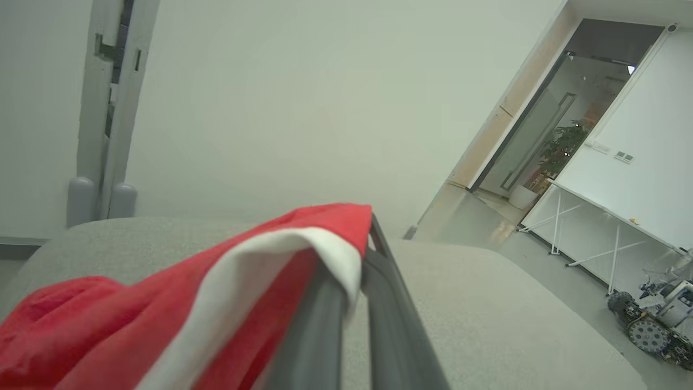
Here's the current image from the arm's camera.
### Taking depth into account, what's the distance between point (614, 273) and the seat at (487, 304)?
123.5 inches

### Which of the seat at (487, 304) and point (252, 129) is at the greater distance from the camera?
point (252, 129)

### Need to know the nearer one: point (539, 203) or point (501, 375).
point (501, 375)

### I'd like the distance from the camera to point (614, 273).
98.0 inches

